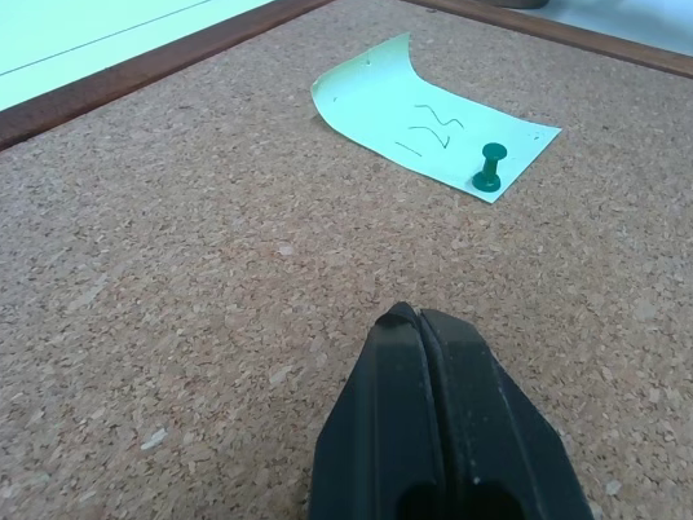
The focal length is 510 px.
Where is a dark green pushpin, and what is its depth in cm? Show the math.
Pixel: (488, 167)
Opposite edges: (483, 191), (498, 144)
Span in the image = sqrt((498 - 483)^2 + (191 - 144)^2) = 49 px
Physical span ≈ 1.4 cm
Distance from the camera = focal length * physical span / span in the image = 510 * 1.4 / 49 = 14.6 cm
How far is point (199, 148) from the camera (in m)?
0.158
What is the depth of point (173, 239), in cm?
12.9
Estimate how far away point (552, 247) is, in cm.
13.4
